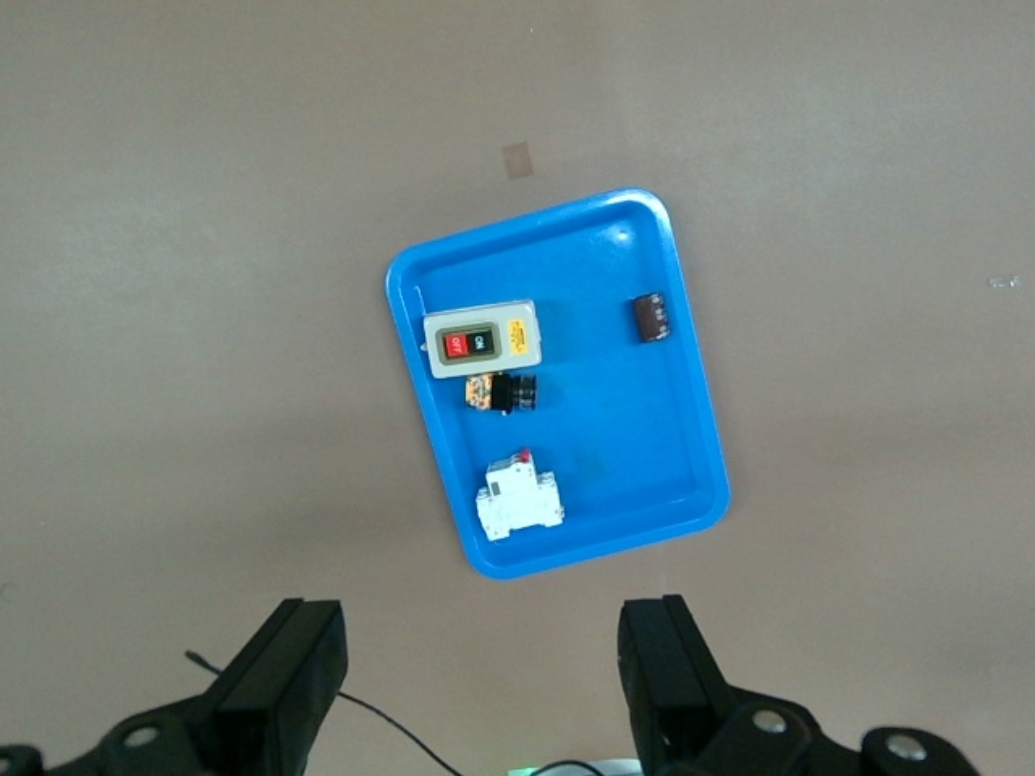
Measured side to side, is the blue tray larger than 54 cm?
(A) No
(B) Yes
A
